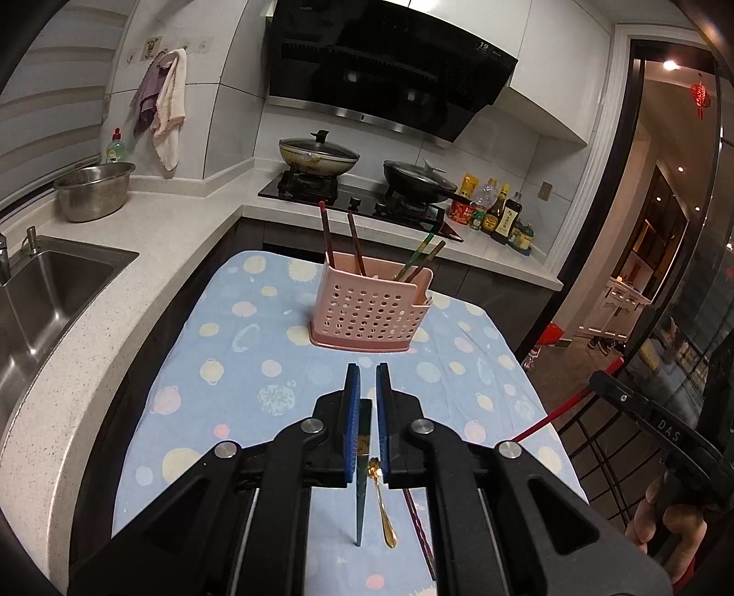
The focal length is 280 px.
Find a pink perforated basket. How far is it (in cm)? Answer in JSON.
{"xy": [370, 314], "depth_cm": 43.6}
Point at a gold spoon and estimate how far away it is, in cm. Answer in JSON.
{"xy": [382, 502], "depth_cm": 26.5}
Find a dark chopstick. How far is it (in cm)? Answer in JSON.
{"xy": [419, 527], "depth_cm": 24.1}
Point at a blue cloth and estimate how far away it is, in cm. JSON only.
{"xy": [239, 367], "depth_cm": 36.1}
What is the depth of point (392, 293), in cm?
41.8
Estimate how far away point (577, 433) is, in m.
1.417
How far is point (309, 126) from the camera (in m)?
1.123
